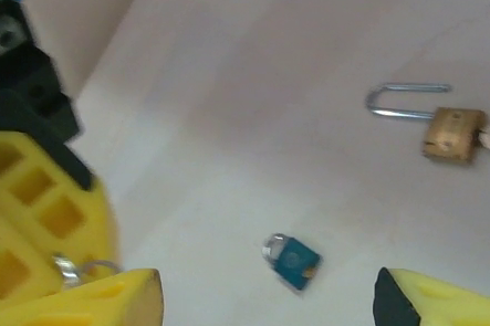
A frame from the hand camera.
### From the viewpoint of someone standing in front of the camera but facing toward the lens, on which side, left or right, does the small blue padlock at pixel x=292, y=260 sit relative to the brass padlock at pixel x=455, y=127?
right

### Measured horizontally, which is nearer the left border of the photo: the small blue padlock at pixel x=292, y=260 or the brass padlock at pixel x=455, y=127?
the small blue padlock

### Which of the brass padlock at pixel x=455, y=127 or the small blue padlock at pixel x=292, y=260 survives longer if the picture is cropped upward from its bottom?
the brass padlock

